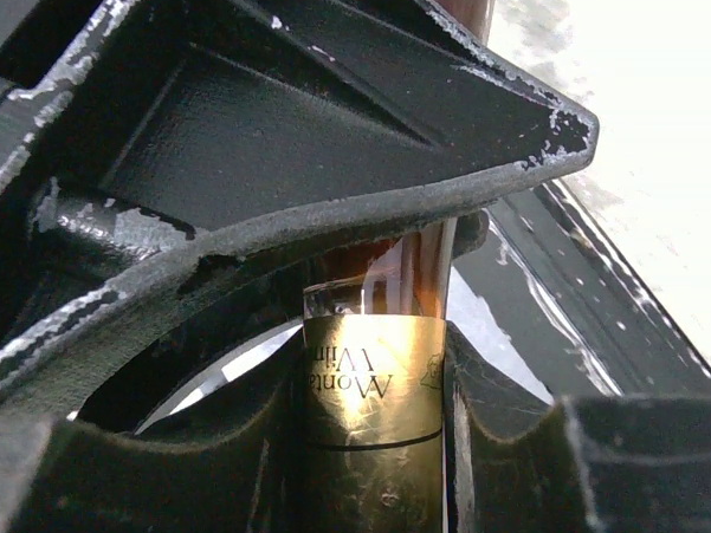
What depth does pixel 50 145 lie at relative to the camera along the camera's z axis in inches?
2.87

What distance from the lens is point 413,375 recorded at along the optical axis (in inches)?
3.83

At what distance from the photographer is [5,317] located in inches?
2.96

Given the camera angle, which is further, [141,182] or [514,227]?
[514,227]

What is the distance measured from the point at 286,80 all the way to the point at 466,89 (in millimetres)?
34

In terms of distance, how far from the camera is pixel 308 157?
9.0cm

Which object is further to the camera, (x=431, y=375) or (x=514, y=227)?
(x=514, y=227)

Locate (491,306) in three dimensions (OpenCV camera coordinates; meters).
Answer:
(0.111, 0.033, 0.410)

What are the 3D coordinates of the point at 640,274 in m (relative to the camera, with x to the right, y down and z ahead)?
(0.189, 0.006, 0.323)

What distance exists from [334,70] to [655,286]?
1.007 feet

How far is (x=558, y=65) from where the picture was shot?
32.6 cm

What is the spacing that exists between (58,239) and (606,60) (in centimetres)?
32.8

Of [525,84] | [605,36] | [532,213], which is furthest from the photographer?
[532,213]

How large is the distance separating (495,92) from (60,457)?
0.296 ft

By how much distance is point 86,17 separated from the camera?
0.081 metres

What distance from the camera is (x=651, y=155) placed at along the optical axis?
0.984ft

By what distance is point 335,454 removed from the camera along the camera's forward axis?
0.096 meters

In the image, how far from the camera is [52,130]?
0.238 feet

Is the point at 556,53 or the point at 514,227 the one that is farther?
the point at 514,227

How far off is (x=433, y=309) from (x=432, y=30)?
0.179 feet

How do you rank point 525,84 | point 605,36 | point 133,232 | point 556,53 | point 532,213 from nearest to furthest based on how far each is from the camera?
point 133,232
point 525,84
point 605,36
point 556,53
point 532,213

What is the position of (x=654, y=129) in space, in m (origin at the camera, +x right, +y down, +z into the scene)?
(0.183, -0.084, 0.295)
